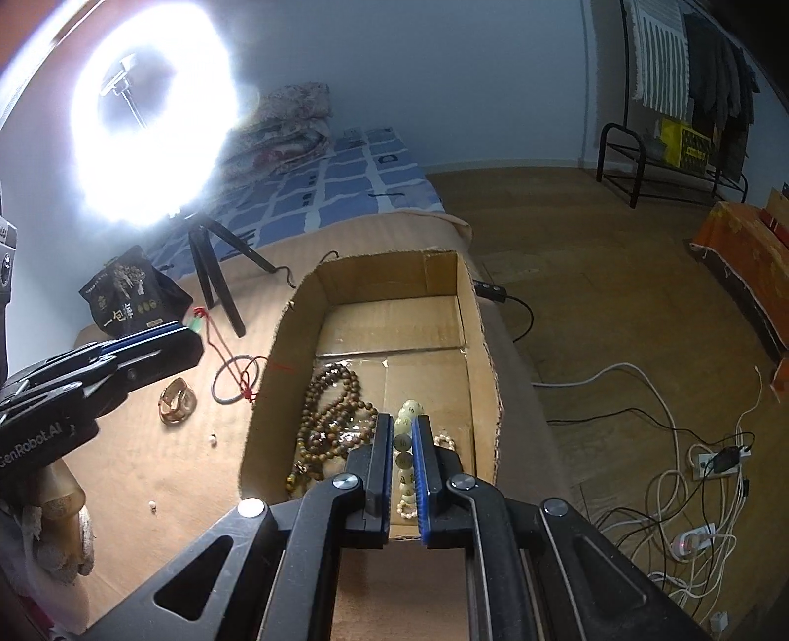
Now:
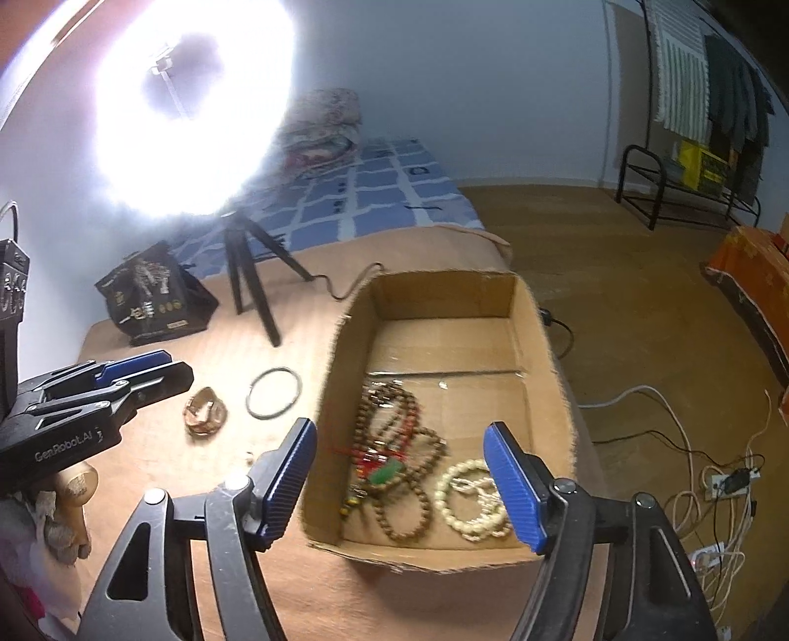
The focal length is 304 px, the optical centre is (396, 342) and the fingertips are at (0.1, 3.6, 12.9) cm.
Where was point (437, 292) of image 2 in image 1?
[382, 274]
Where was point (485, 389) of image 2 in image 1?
[428, 365]
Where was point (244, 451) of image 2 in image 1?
[209, 434]
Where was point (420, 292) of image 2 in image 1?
[366, 275]
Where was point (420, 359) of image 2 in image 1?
[364, 340]
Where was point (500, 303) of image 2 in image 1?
[446, 281]
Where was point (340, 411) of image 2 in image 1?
[287, 392]
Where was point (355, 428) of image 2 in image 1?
[303, 408]
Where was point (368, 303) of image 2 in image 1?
[316, 289]
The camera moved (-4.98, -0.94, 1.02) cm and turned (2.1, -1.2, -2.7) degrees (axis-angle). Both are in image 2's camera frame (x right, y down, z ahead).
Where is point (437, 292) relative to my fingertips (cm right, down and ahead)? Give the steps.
Same point in image 1: (382, 274)
Lens distortion: small
Without the rotation = (382, 274) rotated by (-2.1, 1.2, 2.7) degrees = (391, 285)
Shift in x = 391 - 437 = -46 px
Pixels from centre = 391 - 396 = -5 px
Depth = (focal length * move right - pixels from centre * move ahead) / shift = (304 * (-4.98) - (-5) * 1.02) / (-46) = (-1513.92 - (-5.1)) / (-46) = -1508.82 / (-46) = 32.8 cm
Right of the camera = (x - centre x) * depth / focal length = (437 - 396) * 32.8 / 304 = 4.4 cm
Down from the camera = (y - centre y) * depth / focal length = (292 - 342) * 32.8 / 304 = -5.4 cm
From the fingertips = (right, down, depth) - fingertips = (4.4, -5.4, 32.8) - (0.1, 3.6, 12.9) = (4.3, -9.0, 19.9) cm
Between the fingers? no
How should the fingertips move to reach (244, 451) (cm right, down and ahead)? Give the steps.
Same point in image 1: (209, 434)
Lens distortion: too large to triangulate
Depth ~ 27.1 cm
Right of the camera ~ -15.8 cm
Down from the camera ~ 11.2 cm
From the fingertips = (right, down, depth) - fingertips = (-15.8, 11.2, 27.1) - (0.1, 3.6, 12.9) = (-15.9, 7.6, 14.2) cm
Between the fingers? no
